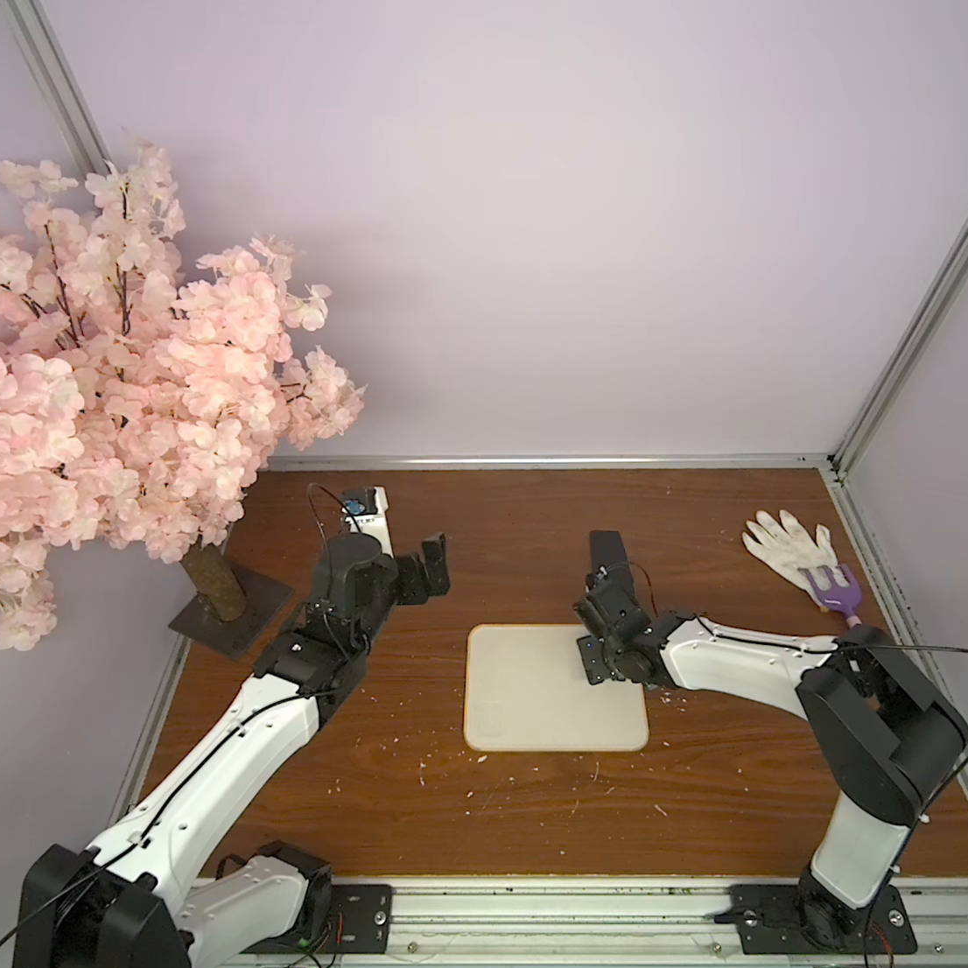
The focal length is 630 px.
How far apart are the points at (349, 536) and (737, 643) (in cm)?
38.7
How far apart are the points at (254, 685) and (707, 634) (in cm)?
43.1
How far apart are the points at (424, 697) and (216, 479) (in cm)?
43.9
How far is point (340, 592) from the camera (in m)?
0.58
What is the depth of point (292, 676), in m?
0.55
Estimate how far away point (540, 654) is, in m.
0.88
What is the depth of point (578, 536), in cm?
111.8
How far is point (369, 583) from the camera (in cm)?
60.0
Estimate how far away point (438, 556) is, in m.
0.72
